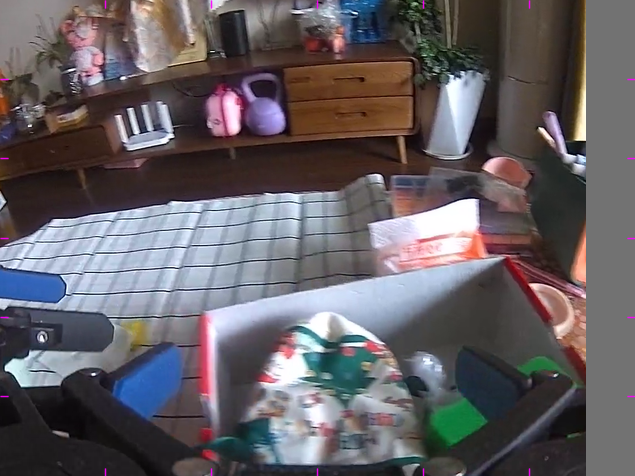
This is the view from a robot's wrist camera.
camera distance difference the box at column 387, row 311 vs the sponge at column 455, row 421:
14.7 cm
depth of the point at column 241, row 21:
165.5 cm
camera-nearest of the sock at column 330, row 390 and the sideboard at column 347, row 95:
the sock
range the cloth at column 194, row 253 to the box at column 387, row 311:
31.3 cm
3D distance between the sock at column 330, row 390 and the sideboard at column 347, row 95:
145.3 cm
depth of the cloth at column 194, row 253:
58.0 cm
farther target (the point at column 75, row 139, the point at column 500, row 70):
the point at column 75, row 139
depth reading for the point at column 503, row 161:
55.9 cm
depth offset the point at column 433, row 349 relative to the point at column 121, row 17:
-123.5 cm
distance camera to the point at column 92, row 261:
59.8 cm
